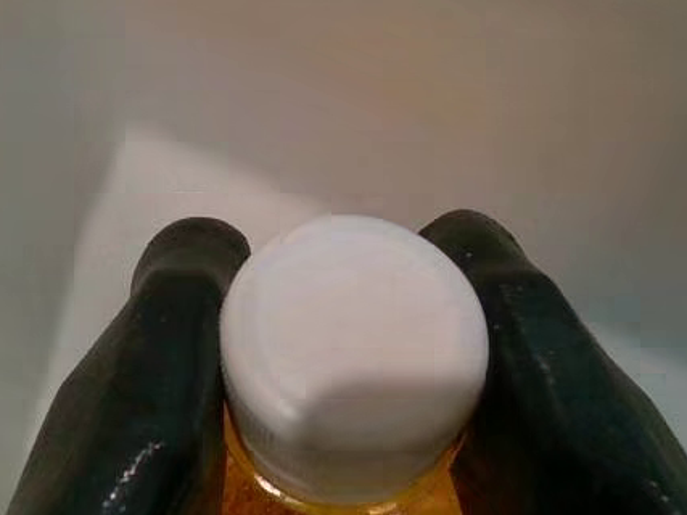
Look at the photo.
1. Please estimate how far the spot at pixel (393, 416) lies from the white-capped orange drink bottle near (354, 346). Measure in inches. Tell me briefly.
0.3 in
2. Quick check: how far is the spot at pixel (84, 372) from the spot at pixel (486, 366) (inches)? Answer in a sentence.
I get 1.6 in.
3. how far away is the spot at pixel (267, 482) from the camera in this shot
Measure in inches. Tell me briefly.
About 2.8 in from the camera.
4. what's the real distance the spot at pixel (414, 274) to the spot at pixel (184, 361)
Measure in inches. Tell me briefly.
Estimated: 1.0 in.
